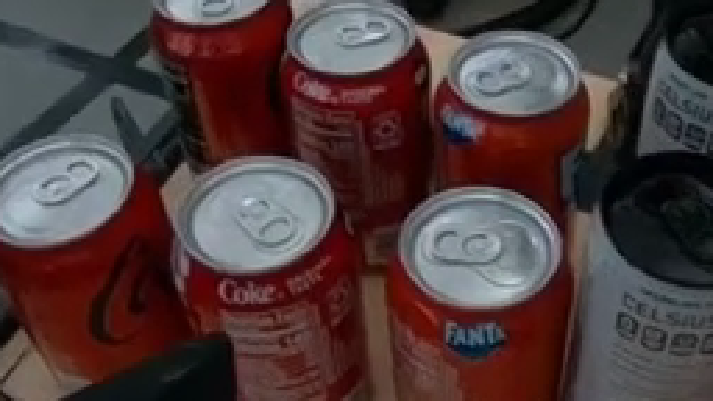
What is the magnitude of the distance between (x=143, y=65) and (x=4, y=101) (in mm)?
309

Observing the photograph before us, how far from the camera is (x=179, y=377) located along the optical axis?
3.67 inches

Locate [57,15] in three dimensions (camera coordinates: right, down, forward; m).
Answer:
(-0.727, -0.456, 2.351)

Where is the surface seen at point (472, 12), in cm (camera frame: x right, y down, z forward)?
(29.1, -46.5, 223.3)

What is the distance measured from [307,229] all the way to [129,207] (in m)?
0.066

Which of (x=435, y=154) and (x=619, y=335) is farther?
(x=435, y=154)

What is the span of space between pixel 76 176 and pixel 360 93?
0.371 feet

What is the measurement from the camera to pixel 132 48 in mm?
2233

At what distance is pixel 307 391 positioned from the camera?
346mm

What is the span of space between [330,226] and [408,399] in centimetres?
7.6

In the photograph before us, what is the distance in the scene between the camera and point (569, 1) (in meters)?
2.198

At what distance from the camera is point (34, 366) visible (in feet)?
1.418

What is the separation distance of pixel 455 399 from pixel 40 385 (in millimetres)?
210

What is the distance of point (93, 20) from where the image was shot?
2.324 meters

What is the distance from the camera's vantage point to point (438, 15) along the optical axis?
88.07 inches

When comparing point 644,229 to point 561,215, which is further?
point 561,215

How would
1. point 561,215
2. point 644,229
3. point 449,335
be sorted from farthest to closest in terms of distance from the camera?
point 561,215, point 449,335, point 644,229

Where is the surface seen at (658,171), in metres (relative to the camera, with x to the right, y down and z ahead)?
(0.094, -0.009, 0.273)

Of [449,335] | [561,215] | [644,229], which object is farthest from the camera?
[561,215]

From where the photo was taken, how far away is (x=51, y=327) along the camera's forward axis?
345 mm

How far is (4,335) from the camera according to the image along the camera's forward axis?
2.043 ft

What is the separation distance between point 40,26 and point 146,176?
2125 mm

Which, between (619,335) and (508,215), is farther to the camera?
(508,215)
